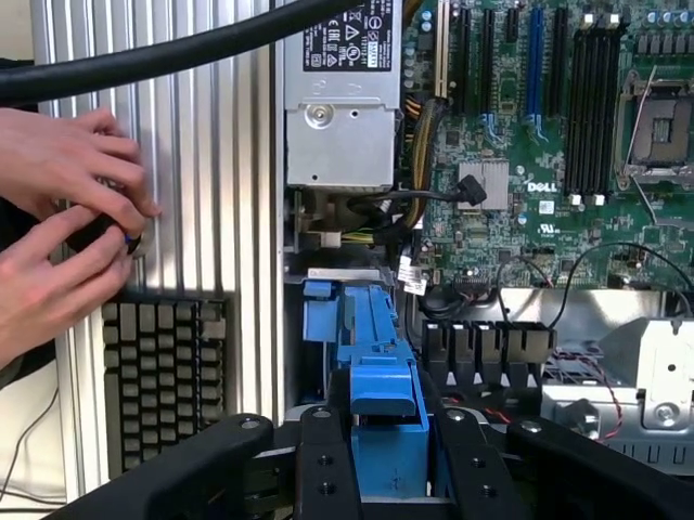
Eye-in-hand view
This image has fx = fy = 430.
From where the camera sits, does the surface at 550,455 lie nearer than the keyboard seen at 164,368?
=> Yep.
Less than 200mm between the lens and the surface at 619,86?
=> Nope.
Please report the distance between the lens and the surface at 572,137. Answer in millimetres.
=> Approximately 380mm.
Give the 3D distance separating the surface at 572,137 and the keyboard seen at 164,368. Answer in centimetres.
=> ~44.1cm
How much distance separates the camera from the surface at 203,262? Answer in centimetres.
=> Approximately 43.5cm.
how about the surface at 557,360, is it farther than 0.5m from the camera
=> Nope.
